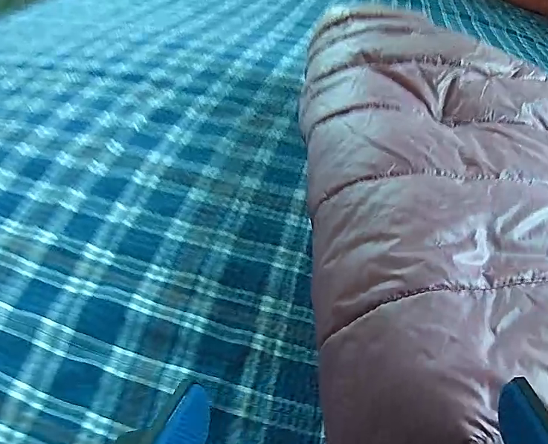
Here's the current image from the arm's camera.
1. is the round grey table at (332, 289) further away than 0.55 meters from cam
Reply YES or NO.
I can't spot any round grey table.
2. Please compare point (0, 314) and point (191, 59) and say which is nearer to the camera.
point (0, 314)
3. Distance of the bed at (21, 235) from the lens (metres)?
0.231 meters
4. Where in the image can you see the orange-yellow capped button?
This photo doesn't show any orange-yellow capped button.
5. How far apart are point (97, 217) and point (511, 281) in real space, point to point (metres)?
0.210 meters
